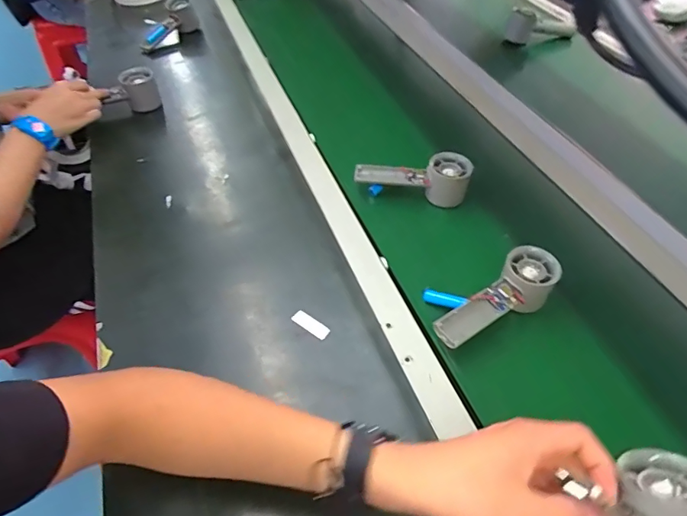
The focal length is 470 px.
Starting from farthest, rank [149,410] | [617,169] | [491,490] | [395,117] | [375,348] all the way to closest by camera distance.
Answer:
[395,117], [617,169], [375,348], [149,410], [491,490]

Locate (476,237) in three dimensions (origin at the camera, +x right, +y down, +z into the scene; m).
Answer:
(0.180, -0.028, 0.633)

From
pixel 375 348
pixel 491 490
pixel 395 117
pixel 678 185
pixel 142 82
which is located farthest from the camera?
pixel 395 117

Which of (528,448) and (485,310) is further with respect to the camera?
(485,310)

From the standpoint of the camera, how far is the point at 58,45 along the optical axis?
5.561 ft

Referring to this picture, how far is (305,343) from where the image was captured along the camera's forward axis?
20.12 inches

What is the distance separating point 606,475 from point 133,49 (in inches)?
40.83

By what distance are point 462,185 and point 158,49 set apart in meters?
0.708

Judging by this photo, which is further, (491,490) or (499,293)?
(499,293)

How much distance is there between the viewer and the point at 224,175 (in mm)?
689

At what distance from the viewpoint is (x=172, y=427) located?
0.366 m

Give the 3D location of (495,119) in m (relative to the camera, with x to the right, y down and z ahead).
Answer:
(0.327, -0.298, 1.003)

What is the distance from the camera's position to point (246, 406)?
1.227 ft

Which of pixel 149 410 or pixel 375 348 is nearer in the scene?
pixel 149 410

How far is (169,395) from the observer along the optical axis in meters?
0.374

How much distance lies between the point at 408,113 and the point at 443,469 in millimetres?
1672

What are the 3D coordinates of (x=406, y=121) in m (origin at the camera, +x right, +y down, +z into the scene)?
(0.250, -0.541, 1.855)

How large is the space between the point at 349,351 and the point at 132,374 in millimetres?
214

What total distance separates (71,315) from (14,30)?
1.430m

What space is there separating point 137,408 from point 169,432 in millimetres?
31

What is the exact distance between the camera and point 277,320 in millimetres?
534

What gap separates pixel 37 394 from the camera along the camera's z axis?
1.035ft

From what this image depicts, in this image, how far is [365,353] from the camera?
1.635ft
